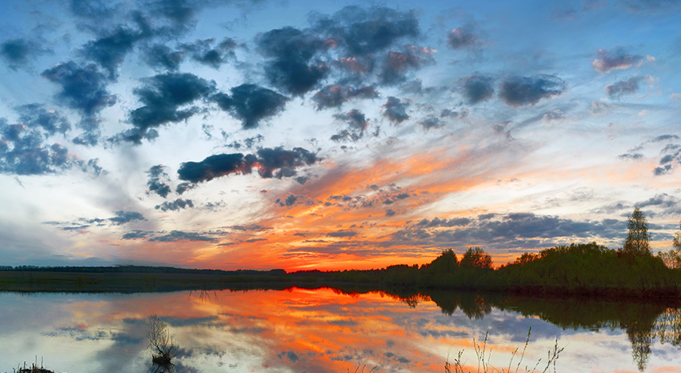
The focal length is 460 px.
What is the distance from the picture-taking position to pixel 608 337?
30786 mm

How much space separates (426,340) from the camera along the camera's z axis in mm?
27436

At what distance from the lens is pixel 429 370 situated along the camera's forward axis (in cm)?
1893

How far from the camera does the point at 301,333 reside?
30498 millimetres

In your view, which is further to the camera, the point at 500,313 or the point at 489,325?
the point at 500,313

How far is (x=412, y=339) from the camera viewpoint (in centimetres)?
2774

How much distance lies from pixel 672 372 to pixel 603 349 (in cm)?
596

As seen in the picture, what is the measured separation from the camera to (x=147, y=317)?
39947mm

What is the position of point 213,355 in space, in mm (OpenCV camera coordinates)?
(-6234, 8257, 22018)

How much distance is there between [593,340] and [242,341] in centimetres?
2139

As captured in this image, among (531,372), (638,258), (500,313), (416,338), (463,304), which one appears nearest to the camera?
(531,372)

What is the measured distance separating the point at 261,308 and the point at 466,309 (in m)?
22.8

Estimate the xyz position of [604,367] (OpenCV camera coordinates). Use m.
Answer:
(11.57, 8.02, 21.15)

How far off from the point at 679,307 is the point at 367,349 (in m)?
50.3

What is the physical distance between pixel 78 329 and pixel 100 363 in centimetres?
1407

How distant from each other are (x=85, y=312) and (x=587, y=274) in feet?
247

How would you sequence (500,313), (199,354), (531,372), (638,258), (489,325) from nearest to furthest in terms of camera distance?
(531,372) < (199,354) < (489,325) < (500,313) < (638,258)

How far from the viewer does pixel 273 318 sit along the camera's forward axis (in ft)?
132

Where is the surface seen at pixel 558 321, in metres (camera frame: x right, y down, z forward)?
(18.66, 11.70, 41.21)

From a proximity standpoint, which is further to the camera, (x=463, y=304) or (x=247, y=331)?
(x=463, y=304)

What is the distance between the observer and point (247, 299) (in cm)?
6931

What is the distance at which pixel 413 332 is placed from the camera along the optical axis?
31243mm

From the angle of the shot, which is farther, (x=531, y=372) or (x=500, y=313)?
(x=500, y=313)
